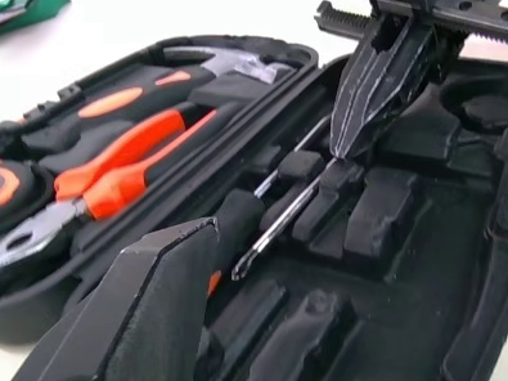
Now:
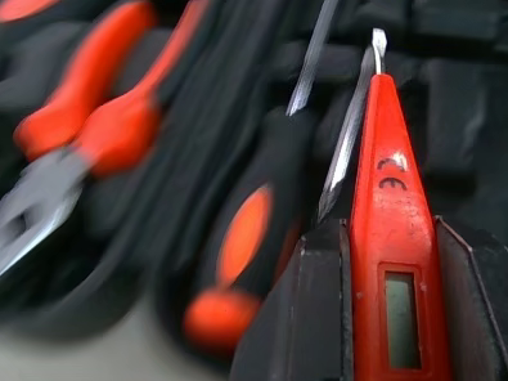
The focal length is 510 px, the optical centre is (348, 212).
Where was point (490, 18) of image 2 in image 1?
[445, 142]
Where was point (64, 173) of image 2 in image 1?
[65, 212]
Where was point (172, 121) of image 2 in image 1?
[155, 188]
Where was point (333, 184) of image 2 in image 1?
[255, 250]
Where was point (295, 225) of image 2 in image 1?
[212, 274]
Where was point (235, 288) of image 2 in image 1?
hidden
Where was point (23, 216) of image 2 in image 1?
[23, 237]
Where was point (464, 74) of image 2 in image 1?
[401, 179]
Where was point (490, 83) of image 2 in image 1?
[437, 194]
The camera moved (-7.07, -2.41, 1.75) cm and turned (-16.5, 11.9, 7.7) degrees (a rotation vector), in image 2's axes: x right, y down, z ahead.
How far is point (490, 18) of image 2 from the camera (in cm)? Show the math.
Match in image 1: (445, 142)
Lens distortion: small
With the camera's turn undone = (445, 142) rotated by (16.5, -11.9, -7.7) degrees = (320, -22)
Shift in x = 320 − 490 = -170 px
Pixels from centre = 320 − 348 = -28 px
Depth = (focal length × move right − pixels from centre × move ahead) / shift = (510 × (-7.07) − (-28) × 1.75) / (-170) = (-3605.7 − (-49)) / (-170) = -3556.7 / (-170) = 20.9 cm
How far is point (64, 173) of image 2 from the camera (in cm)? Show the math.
Match in image 1: (65, 212)
Lens distortion: small
With the camera's turn undone = (65, 212) rotated by (16.5, -11.9, -7.7) degrees = (-116, 103)
Shift in x = -116 − 64 = -180 px
Pixels from centre = -116 − 348 = -464 px
Depth = (focal length × move right − pixels from centre × move ahead) / shift = (510 × (-7.07) − (-464) × 1.75) / (-180) = (-3605.7 − (-812)) / (-180) = -2793.7 / (-180) = 15.5 cm
